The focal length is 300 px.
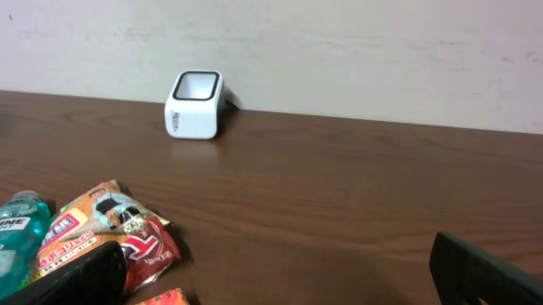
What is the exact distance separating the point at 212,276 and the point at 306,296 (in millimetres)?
87

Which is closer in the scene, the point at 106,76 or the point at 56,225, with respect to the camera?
the point at 56,225

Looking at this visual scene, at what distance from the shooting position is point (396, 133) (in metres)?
0.529

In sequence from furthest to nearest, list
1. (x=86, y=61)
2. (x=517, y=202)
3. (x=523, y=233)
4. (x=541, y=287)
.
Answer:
(x=86, y=61)
(x=517, y=202)
(x=523, y=233)
(x=541, y=287)

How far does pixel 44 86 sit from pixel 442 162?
82.2 centimetres

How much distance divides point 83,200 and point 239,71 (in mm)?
364

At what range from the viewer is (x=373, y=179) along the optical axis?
1.336 ft

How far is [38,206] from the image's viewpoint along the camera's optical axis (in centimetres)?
29.4

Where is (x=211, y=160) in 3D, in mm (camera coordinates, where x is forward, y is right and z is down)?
(448, -88, 12)

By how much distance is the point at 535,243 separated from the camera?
31.0cm

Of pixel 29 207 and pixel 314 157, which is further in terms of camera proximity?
pixel 314 157

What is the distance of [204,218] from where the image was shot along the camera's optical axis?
1.127 feet

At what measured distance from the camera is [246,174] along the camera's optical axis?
16.51 inches

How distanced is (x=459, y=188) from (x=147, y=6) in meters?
0.589

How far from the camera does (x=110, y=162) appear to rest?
44.3 cm

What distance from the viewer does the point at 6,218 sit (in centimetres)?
26.6

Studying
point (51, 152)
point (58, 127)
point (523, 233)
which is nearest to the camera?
point (523, 233)

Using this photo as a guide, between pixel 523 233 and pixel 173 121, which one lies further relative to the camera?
pixel 173 121

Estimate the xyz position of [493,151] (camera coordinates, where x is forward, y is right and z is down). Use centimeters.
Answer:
(47.6, 35.2, -0.2)

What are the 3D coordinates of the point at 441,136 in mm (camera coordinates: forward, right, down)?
(519, 295, -28)

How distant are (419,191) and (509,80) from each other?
29.4cm

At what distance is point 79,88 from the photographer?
2.186ft

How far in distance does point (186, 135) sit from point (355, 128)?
29.3 centimetres
